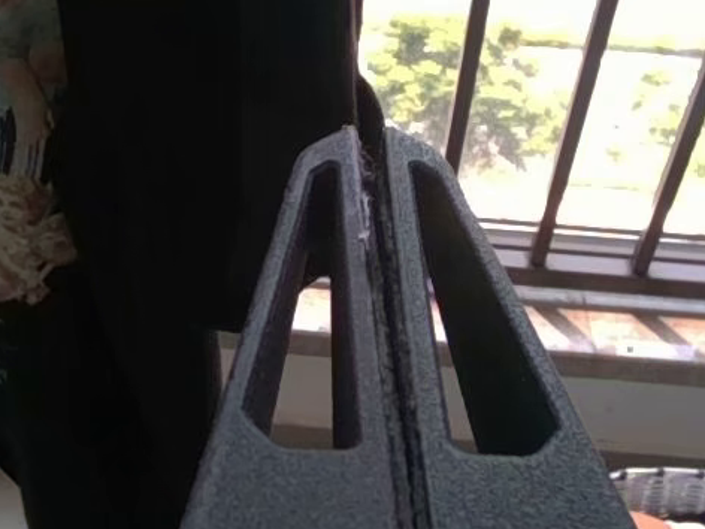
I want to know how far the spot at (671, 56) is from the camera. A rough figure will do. That's 1.14 m.
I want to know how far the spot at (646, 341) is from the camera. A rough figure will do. That's 1.28 m.
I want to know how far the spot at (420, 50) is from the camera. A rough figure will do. That's 1.14 m.
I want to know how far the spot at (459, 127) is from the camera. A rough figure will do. That's 1.19 m.
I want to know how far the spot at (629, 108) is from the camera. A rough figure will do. That's 1.19 m.
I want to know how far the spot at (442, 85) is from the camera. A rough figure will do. That's 1.17 m.
